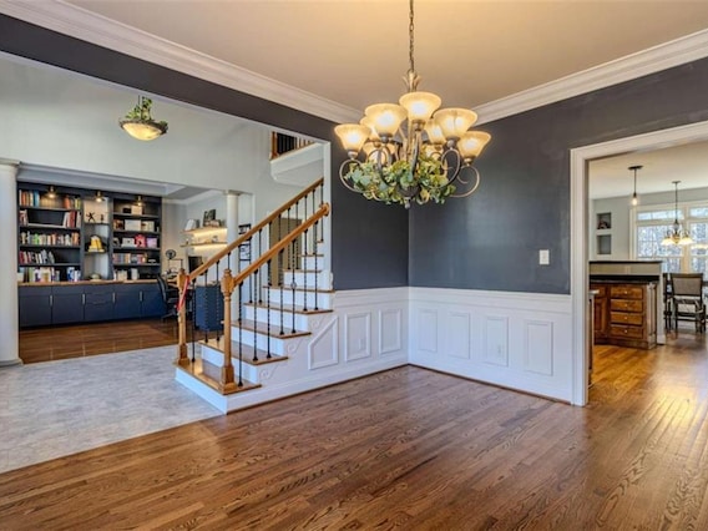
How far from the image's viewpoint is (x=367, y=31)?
2684mm

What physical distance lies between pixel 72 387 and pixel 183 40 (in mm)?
3450

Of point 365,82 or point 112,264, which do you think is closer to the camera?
point 365,82

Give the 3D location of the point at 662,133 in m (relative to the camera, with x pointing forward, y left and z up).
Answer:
(2.92, -2.32, 0.99)

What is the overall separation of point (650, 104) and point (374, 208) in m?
2.60

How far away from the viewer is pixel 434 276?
456cm

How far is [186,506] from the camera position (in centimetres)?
208

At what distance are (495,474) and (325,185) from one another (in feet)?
9.79

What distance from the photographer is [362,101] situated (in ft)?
12.7

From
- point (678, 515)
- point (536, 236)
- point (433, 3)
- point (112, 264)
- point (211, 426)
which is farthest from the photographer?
point (112, 264)

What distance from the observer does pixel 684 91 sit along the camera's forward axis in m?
2.82

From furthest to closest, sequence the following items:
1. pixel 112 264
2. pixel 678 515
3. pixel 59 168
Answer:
pixel 112 264, pixel 59 168, pixel 678 515

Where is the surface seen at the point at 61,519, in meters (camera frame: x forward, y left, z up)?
(1.99, 1.42, -1.24)

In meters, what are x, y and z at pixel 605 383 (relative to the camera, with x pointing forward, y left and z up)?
(4.02, -2.59, -1.21)

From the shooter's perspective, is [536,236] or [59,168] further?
[59,168]

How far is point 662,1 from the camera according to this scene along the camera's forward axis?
2.32m

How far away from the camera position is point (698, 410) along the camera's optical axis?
324cm

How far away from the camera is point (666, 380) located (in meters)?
4.05

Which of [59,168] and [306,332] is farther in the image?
[59,168]

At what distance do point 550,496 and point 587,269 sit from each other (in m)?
2.06

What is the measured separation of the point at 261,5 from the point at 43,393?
3955mm

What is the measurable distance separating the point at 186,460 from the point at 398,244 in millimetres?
3057

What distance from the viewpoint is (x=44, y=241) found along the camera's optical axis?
8.03m
